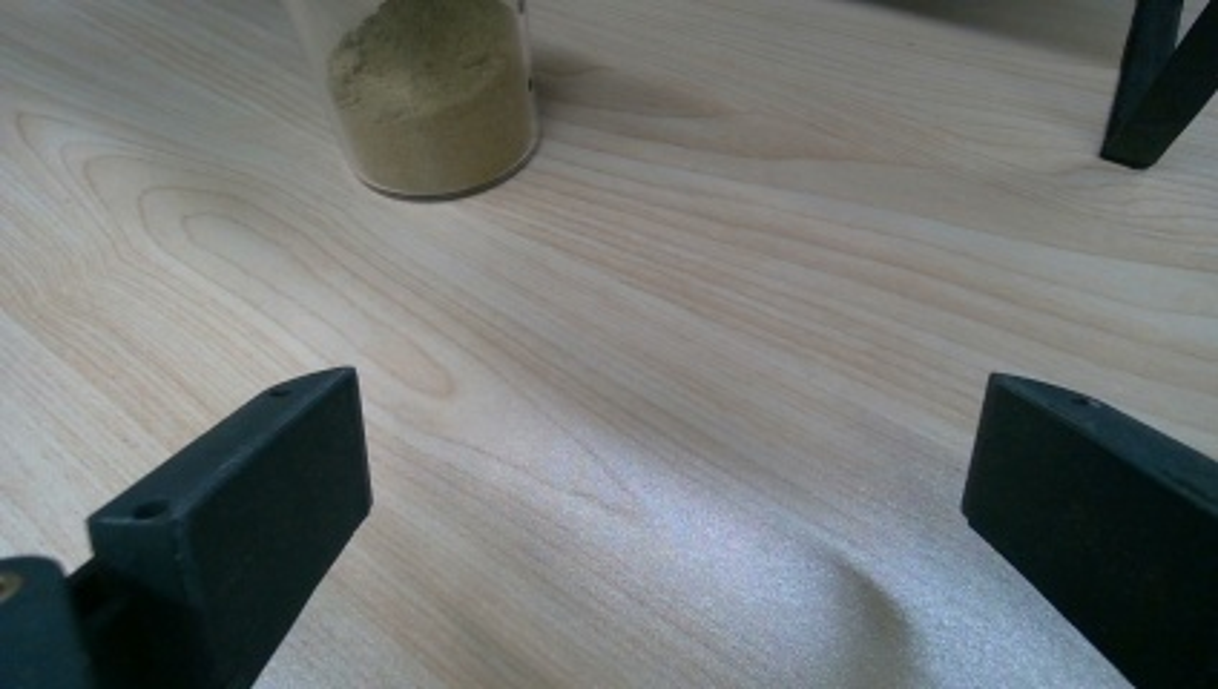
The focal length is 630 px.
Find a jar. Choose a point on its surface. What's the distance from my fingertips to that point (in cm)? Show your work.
Where the fingertips would meet: pixel (658, 392), depth: about 11.2 cm
Jar: pixel (429, 93), depth: about 13.0 cm
Forward = object depth - fingertip depth = 13.0 - 11.2 = 1.8 cm
Right of the fingertips: about -4.6 cm
Down from the fingertips: about -6.1 cm
Distance = sqrt(forward^2 + right^2 + down^2) = sqrt(1.8^2 + (-4.6)^2 + (-6.1)^2) = 7.8 cm
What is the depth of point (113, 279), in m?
0.132
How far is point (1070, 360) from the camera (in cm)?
11.6
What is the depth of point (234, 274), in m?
0.133
